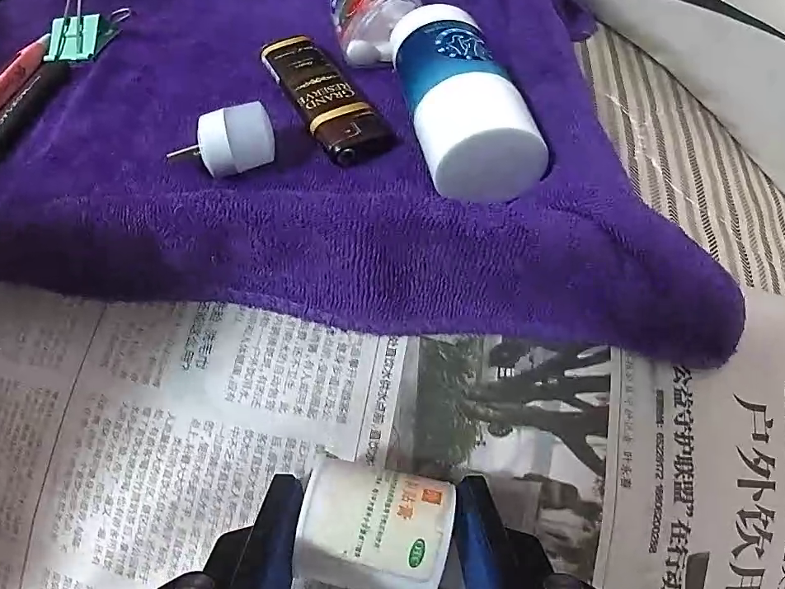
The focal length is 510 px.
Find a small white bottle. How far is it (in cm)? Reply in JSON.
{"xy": [372, 531], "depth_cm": 10.0}
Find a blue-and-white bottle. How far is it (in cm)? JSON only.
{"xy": [463, 106], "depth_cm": 13.0}
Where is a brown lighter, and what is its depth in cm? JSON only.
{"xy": [328, 102], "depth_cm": 16.3}
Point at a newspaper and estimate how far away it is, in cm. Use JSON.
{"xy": [204, 395], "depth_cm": 13.7}
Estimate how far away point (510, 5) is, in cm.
18.1
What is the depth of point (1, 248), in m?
0.131
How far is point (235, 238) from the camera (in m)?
0.125
